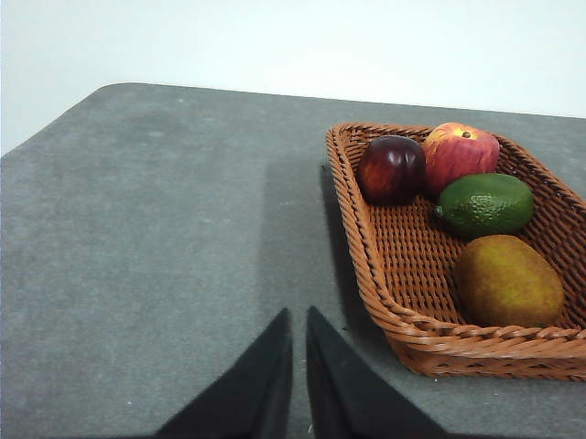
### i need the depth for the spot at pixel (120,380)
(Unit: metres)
0.228 m

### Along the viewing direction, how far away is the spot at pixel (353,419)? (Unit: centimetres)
7.1 cm

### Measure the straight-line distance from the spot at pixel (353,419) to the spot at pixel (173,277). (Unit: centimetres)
25.1 cm

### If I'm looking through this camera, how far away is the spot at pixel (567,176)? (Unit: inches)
20.6 in

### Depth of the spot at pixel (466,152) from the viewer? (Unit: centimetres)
36.8 cm

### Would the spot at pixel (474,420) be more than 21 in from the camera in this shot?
no

